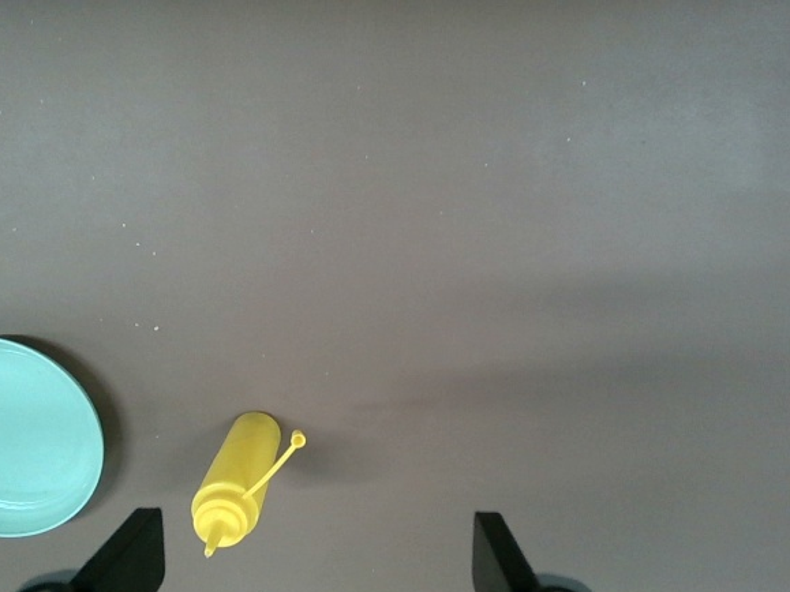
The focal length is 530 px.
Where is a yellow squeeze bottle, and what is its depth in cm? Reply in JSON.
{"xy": [228, 498], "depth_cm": 36.6}
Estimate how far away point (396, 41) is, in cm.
42.8
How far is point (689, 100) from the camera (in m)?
0.438
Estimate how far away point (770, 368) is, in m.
0.491
